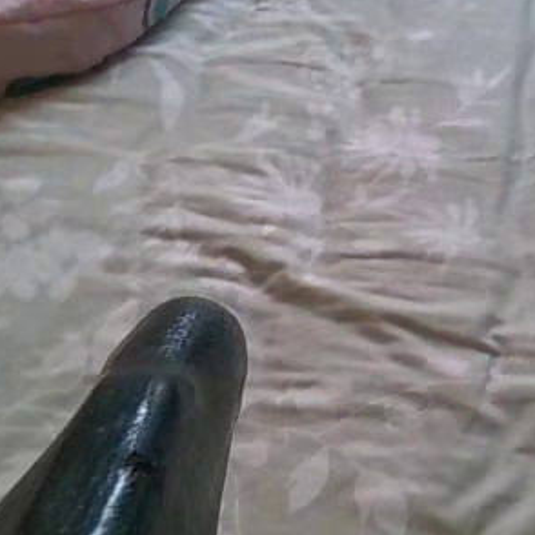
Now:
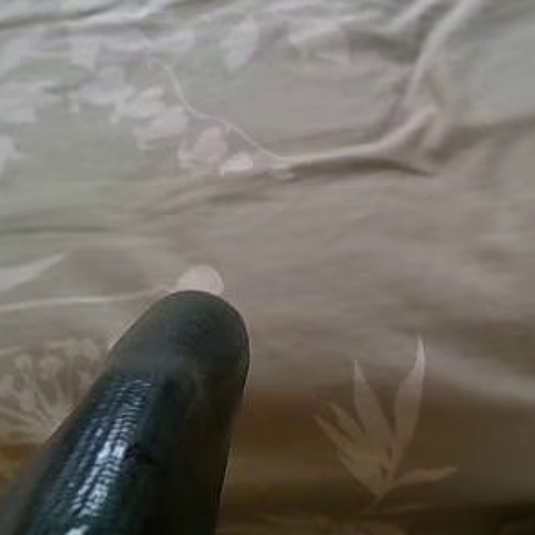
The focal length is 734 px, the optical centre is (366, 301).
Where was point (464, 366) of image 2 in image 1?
out of view
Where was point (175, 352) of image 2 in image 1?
on the gripper
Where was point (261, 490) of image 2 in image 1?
out of view
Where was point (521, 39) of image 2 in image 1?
out of view
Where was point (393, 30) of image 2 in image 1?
[454, 515]
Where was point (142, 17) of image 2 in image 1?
hidden
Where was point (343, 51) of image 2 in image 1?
[400, 525]
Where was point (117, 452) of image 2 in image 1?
on the gripper
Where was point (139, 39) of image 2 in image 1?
hidden
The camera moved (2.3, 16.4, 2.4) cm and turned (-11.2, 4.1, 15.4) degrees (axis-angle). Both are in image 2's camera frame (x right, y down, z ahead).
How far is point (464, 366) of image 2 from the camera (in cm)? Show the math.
Same point in image 1: out of view, so can't triangulate
Depth ≈ 29.4 cm
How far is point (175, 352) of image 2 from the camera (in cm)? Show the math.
Same point in image 1: it moves with the camera, so can't triangulate
Depth ≈ 8.0 cm
